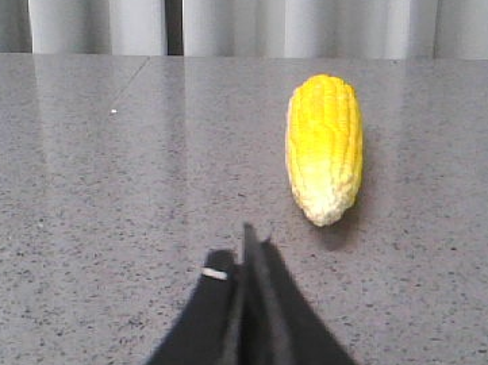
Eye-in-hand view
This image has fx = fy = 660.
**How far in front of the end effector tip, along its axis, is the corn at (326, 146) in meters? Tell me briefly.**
Roughly 0.253 m.

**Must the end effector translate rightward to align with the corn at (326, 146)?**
Yes

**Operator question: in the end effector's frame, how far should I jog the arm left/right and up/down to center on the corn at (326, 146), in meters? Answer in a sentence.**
Shift 0.048 m right and 0.079 m down.

